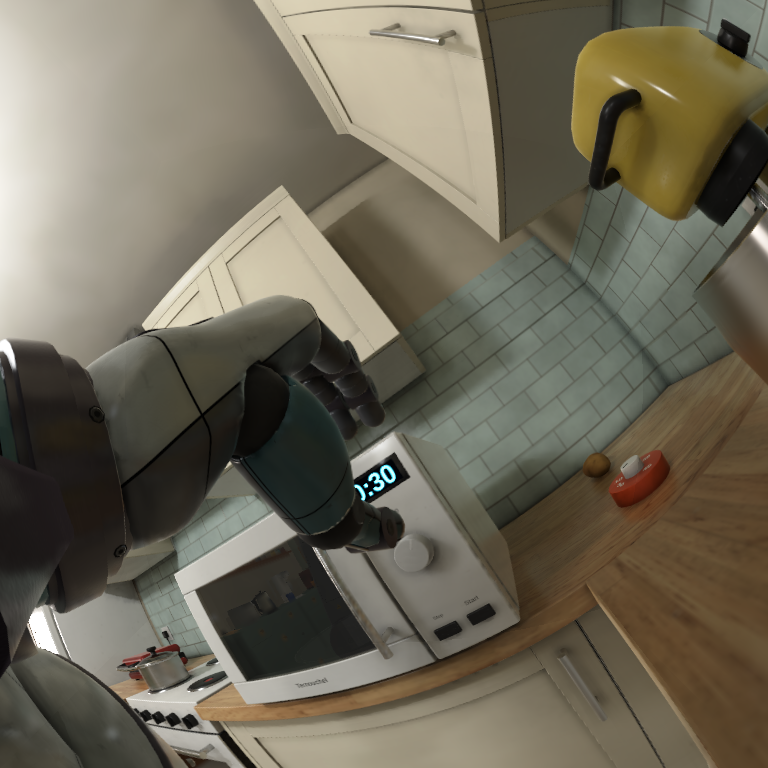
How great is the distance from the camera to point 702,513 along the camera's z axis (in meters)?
0.206

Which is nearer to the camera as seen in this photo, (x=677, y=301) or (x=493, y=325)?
(x=677, y=301)

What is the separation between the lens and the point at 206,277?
104.3cm

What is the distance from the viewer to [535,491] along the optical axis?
2.841 ft

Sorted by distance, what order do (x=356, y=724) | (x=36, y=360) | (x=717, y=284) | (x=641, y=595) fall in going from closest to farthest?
(x=36, y=360)
(x=717, y=284)
(x=641, y=595)
(x=356, y=724)

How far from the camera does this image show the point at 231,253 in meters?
1.027

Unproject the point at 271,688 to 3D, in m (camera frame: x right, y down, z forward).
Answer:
(-0.176, 0.477, 0.337)

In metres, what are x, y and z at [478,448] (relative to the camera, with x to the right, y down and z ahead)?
(0.284, 0.194, 0.950)

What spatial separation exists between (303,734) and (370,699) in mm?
252

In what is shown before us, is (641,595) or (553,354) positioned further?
(553,354)

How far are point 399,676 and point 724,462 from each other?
495 millimetres

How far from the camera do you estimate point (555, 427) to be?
0.889 m

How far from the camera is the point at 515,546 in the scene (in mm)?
616

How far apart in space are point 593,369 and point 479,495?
1.736 ft

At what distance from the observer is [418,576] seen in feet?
1.078

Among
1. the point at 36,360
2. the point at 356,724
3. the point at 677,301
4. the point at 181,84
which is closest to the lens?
the point at 36,360

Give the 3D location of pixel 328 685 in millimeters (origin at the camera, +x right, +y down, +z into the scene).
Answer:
(-77, 420, 318)

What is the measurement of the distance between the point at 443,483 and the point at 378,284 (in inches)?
36.29

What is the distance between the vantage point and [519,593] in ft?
1.254

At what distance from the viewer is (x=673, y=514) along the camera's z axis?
25.6 centimetres

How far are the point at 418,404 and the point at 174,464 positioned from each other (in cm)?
99.1

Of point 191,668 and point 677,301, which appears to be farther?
point 191,668

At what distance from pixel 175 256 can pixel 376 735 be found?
1693mm
